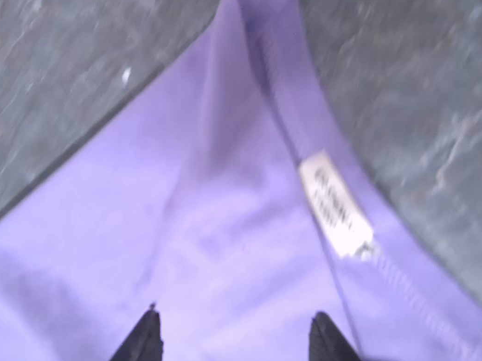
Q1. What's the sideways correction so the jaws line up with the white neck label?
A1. Approximately 48 millimeters to the right.

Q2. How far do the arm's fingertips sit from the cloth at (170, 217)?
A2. My estimate: 73 millimeters.

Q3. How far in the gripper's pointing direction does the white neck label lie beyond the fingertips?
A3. 48 millimeters in the pointing direction.

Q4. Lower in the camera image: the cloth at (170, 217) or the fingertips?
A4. The fingertips are lower in the camera image.

